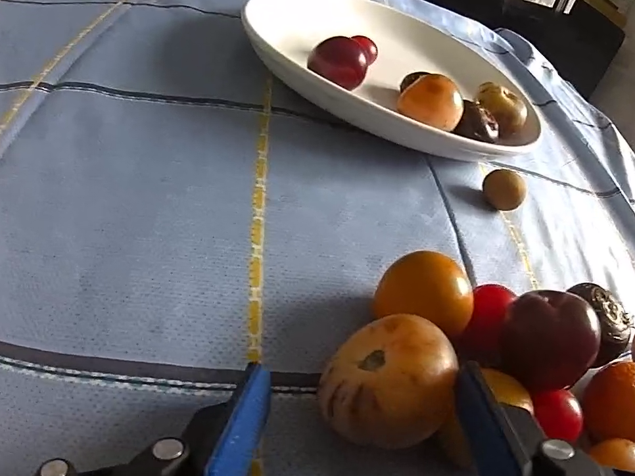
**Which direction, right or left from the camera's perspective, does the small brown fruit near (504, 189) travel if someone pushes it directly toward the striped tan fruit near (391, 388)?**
left

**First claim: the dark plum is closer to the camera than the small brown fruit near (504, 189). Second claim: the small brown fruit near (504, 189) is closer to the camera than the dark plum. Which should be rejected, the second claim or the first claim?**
the second claim

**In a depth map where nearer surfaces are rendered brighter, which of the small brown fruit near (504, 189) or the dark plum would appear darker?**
the small brown fruit

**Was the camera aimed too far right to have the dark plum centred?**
no

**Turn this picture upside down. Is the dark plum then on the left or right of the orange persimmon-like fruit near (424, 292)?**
left

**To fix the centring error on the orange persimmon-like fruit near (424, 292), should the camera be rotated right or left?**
right

